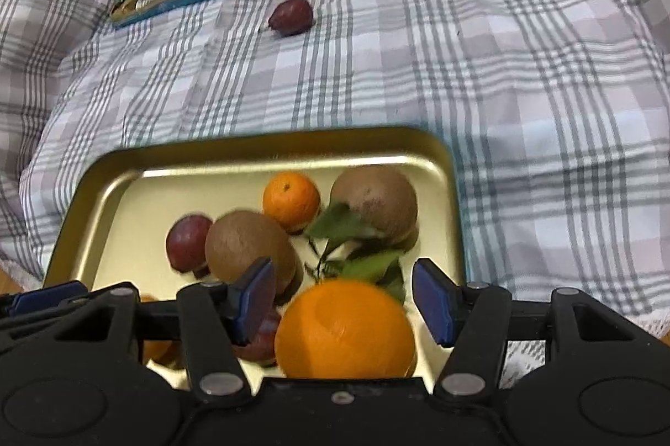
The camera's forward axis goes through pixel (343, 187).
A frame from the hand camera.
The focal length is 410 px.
Operator: where is the plum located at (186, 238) relative to the camera? answer as x, y, z in cm, using x forward, y left, z up.
Robot: (26.1, 10.8, -4.8)
Operator: Hey, could you tell me where the kiwi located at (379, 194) sits relative to the gripper camera? Give me x, y, z in cm, with the axes defined as x forward, y left, z up.
Robot: (23.9, -1.9, -1.6)
